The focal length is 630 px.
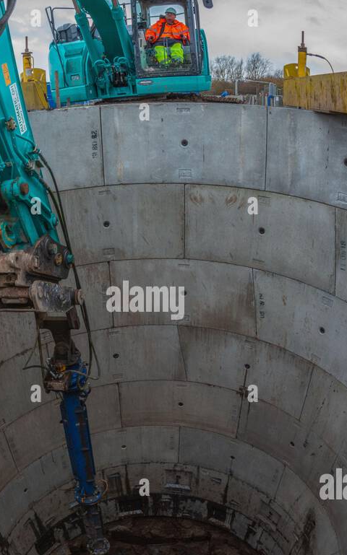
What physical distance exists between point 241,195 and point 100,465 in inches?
237

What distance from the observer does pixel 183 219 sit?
11512 mm

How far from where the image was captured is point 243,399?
39.6ft

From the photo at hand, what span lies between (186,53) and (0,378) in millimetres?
7291

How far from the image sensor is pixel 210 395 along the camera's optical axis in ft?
40.5

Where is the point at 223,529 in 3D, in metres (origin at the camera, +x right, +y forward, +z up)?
(1.02, 12.64, -5.18)

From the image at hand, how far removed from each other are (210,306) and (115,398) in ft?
8.83

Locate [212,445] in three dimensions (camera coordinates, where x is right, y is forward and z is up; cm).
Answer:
(79, 1261, -341)

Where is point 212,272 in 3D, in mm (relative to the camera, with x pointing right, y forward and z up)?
(715, 11638, 81)

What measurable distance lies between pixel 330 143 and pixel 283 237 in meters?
1.69

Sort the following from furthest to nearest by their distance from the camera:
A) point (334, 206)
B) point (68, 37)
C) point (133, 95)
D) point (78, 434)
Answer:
point (68, 37) > point (133, 95) > point (334, 206) > point (78, 434)

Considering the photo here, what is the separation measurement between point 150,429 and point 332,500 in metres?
3.93

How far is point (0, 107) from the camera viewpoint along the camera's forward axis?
21.9 ft

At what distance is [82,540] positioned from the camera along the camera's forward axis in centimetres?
1218

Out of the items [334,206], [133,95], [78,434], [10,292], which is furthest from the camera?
[133,95]

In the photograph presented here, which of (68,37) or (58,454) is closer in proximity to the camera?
(58,454)

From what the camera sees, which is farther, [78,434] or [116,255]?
[116,255]

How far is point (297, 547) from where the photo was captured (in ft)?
36.5

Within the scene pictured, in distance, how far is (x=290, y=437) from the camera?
11453 millimetres

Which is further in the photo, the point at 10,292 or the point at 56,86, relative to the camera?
the point at 56,86

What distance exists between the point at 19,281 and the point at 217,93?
15677 mm

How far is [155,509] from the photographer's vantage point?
13.0 m

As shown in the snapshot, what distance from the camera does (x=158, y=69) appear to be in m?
12.7
